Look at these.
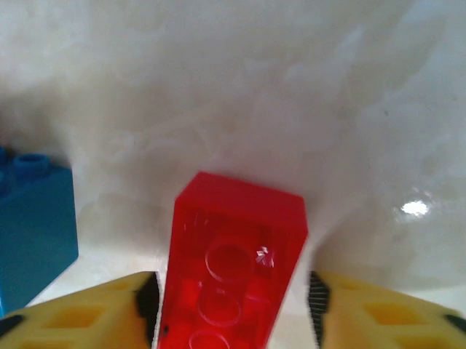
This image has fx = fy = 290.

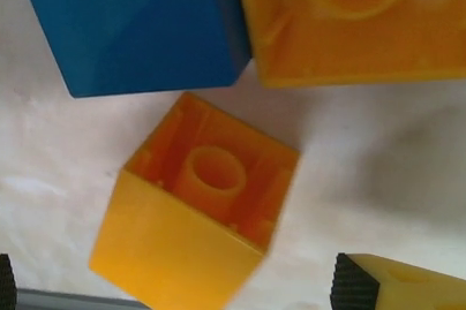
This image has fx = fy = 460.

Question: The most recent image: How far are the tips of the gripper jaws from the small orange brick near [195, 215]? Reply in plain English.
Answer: Straight-line range from the fingertips to the small orange brick near [195, 215]: 1.8 centimeters.

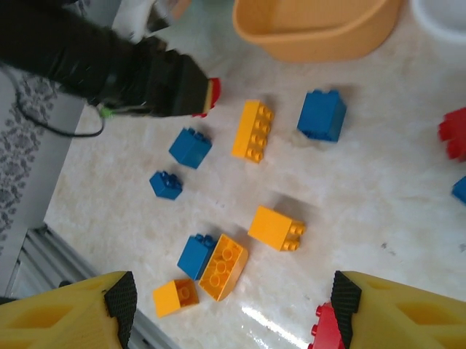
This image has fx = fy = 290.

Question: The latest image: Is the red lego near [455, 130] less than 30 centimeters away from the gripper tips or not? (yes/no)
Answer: yes

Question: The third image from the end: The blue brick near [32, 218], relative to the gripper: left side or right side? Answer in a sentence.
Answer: The blue brick near [32, 218] is positioned to the gripper's left.

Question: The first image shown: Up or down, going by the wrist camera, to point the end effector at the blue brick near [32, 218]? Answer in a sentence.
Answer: To be aimed dead at the blue brick near [32, 218], I should move in my camera view up.

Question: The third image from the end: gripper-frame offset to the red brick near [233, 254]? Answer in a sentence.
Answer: To land the fingertips on the red brick near [233, 254], translate the gripper 0.1 centimeters to the left, 2.4 centimeters up and 1.3 centimeters back.

